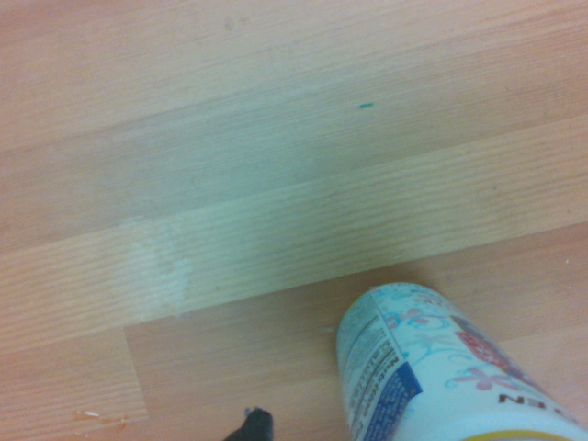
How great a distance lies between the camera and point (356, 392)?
0.538 feet

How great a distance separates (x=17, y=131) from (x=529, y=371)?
231 mm

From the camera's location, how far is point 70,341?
23.5cm

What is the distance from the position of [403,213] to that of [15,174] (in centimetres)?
16.0

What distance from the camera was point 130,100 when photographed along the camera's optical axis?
226 mm

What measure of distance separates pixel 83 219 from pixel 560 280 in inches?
7.75

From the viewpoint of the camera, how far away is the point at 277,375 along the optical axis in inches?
9.23

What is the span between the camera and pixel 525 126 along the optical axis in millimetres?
224

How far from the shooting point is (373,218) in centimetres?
22.8

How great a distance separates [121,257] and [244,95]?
84mm

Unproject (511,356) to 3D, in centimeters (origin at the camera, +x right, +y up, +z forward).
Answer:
(9.0, -5.6, 23.1)

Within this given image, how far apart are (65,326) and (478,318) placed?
0.171 m

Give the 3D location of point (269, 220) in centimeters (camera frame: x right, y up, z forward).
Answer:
(-1.0, 0.0, 22.9)

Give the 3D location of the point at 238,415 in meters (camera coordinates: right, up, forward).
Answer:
(-0.023, -0.082, 0.236)

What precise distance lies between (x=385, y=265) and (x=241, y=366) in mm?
74

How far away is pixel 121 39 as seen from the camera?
8.82 inches

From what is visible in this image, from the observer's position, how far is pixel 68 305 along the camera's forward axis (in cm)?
23.4

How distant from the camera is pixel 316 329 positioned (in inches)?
9.15
